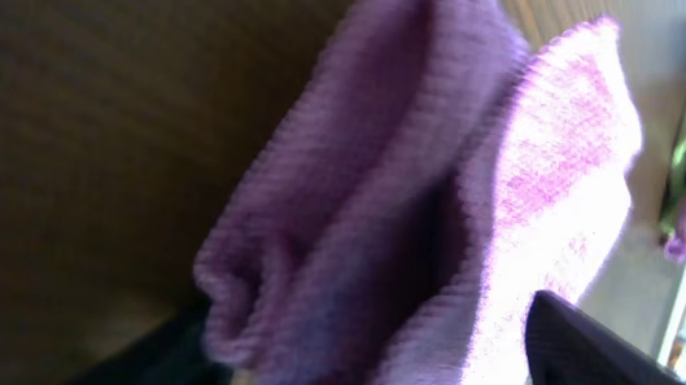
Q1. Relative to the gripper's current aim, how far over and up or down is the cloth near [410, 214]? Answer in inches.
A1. right: 0.3 and up: 0.9

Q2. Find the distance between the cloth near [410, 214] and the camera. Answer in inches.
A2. 3.5

